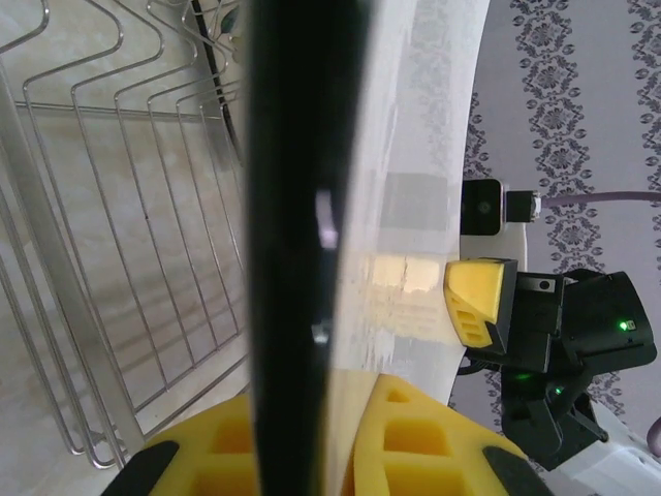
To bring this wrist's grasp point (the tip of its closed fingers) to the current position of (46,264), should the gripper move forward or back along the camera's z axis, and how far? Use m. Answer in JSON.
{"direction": "forward", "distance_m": 0.052}

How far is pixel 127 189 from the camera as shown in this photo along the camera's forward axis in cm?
30.8

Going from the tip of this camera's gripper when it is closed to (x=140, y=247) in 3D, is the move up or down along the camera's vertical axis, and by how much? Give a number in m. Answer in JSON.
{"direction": "up", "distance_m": 0.037}

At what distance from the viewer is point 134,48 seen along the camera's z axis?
1.099 feet

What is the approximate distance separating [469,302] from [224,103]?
1.041ft

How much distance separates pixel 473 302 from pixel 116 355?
237 millimetres

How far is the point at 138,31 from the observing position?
1.120ft

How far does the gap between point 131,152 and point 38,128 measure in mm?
69

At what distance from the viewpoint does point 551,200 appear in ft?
2.021

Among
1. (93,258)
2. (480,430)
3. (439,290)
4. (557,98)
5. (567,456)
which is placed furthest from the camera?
(557,98)

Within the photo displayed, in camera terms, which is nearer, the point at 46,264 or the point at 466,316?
the point at 46,264

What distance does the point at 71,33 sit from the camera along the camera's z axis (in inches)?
11.22

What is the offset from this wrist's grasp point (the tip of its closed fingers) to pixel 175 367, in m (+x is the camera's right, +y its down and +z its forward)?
(-0.119, 0.058, 0.229)

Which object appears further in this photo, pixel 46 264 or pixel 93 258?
pixel 93 258

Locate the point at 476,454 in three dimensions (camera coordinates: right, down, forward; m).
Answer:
(0.023, 0.031, 0.061)

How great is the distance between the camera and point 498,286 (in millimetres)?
225

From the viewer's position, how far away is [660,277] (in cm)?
58.7

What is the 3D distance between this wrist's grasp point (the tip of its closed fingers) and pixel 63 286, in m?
0.112

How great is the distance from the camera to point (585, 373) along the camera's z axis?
317 mm

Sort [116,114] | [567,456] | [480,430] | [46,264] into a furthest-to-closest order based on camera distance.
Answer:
[567,456] > [116,114] > [46,264] > [480,430]

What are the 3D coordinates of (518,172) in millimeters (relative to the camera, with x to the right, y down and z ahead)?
(304, -123, 629)

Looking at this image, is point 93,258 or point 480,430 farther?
point 93,258

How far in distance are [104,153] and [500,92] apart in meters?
0.561

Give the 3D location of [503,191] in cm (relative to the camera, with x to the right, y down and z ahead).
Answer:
(12.8, -4.2, 28.7)

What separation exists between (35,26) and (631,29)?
675 millimetres

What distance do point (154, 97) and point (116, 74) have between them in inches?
1.37

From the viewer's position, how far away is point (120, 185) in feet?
0.993
